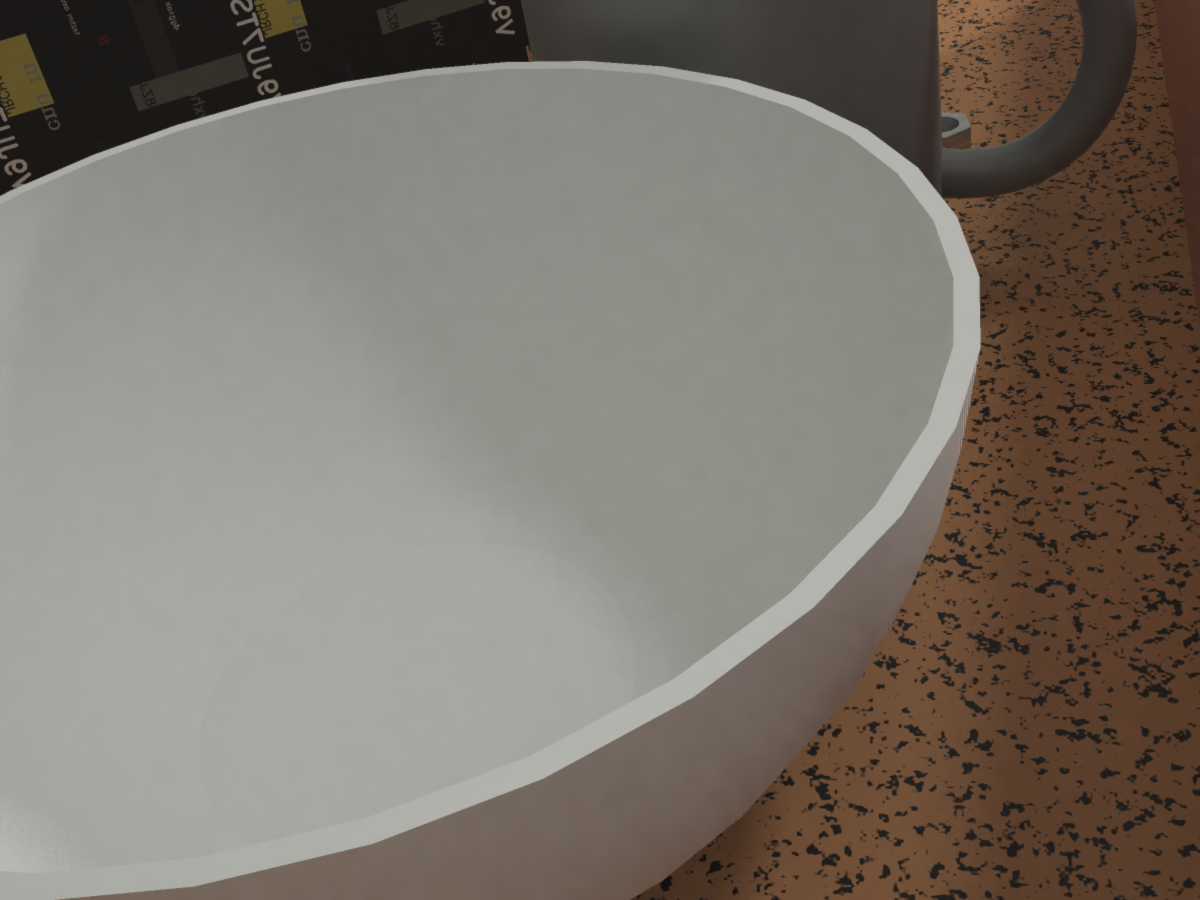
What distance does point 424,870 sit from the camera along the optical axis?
129 mm

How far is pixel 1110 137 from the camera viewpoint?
0.347 m

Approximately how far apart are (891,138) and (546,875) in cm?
17.8

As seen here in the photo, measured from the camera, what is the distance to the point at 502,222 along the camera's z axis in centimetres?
26.8

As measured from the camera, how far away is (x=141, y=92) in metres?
0.364

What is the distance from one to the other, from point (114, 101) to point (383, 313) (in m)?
0.134

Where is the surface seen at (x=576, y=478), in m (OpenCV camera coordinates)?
(-0.004, 0.005, 0.261)

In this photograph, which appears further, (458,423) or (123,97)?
(123,97)

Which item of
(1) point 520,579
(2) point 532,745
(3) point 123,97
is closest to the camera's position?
(2) point 532,745

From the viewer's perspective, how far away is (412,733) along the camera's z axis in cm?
22.5

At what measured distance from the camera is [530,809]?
129 millimetres

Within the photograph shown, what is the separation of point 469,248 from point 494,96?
0.092 feet

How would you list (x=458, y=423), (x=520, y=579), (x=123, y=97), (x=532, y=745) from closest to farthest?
(x=532, y=745), (x=520, y=579), (x=458, y=423), (x=123, y=97)

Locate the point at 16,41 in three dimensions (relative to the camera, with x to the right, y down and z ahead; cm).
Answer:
(-13.7, -9.6, 34.7)

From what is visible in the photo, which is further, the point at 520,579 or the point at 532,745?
the point at 520,579

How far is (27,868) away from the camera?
197 mm

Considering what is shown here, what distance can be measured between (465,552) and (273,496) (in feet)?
0.124

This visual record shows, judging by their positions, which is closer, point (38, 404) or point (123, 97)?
point (38, 404)

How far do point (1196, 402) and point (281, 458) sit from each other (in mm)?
165

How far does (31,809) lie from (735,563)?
110 millimetres

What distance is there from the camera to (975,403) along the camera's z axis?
0.274 meters

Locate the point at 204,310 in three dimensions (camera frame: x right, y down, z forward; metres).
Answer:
(-0.072, -0.025, 0.268)

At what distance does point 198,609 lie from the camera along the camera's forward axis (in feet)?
0.830
